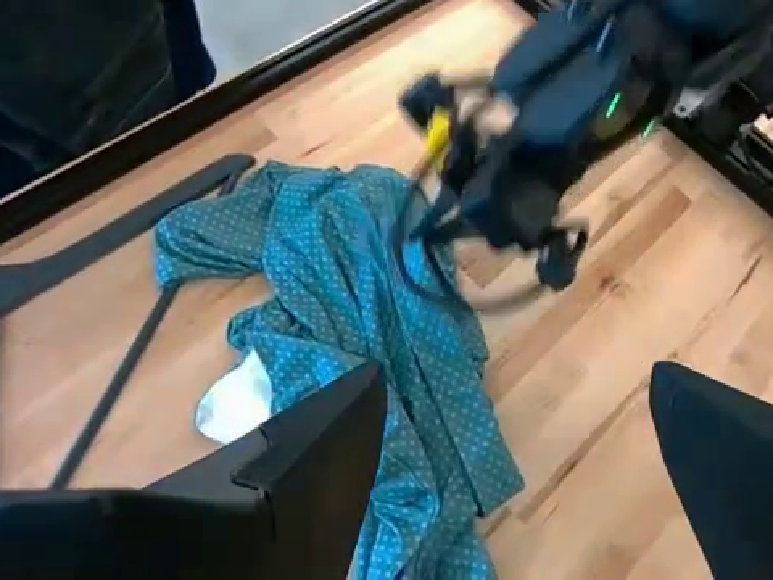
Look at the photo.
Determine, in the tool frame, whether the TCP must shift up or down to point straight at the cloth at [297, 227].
down
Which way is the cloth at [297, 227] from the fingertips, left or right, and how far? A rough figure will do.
left by 16 cm
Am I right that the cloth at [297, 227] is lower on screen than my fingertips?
no
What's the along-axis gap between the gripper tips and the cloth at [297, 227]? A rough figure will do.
36 cm
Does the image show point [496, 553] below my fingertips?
yes
